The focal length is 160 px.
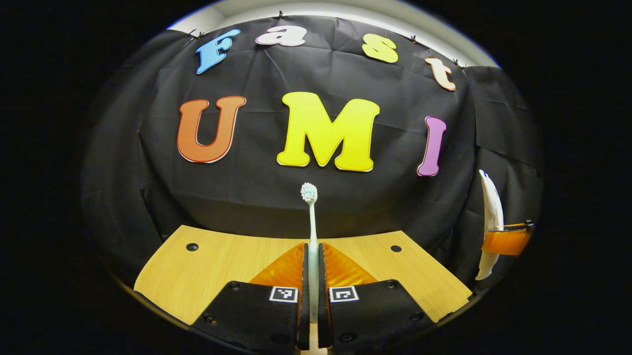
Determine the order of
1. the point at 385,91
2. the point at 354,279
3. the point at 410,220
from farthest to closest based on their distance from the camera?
the point at 410,220 > the point at 385,91 > the point at 354,279

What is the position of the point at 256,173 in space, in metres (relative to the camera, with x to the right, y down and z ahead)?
(-0.202, -0.027, 0.516)

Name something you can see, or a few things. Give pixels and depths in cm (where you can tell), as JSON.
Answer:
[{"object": "upright toothbrush", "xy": [311, 221]}, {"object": "desk", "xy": [221, 261], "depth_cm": 39.3}]

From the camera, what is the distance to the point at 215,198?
1.640ft

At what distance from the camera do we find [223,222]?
1.761 feet

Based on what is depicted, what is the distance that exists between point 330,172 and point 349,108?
272 millimetres

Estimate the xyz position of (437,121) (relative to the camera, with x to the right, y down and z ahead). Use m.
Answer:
(0.549, -0.304, 0.501)

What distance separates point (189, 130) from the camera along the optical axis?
16.74 inches

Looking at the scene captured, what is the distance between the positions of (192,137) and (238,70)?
346mm

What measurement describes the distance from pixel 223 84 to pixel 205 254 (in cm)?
71.4

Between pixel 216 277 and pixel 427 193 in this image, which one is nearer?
pixel 216 277

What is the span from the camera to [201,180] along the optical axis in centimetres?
47.4

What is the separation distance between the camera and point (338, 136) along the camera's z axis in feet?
1.702

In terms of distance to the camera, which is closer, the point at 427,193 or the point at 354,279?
the point at 354,279

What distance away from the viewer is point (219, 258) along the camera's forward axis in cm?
40.3

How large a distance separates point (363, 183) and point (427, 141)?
0.361 metres

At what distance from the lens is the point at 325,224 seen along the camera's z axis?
0.601 metres

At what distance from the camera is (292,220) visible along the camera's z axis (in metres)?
0.575
